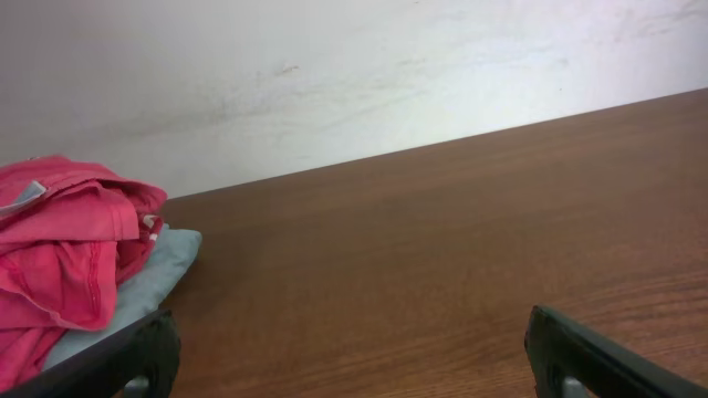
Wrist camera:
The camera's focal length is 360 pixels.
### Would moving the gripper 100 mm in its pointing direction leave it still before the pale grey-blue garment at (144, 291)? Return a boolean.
true

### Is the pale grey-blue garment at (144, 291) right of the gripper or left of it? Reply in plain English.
Relative to the end effector, the pale grey-blue garment at (144, 291) falls on the left.

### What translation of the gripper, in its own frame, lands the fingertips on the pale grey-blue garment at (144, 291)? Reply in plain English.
In the tool frame, the offset from the fingertips to the pale grey-blue garment at (144, 291) is 211 mm left, 167 mm down and 208 mm forward.

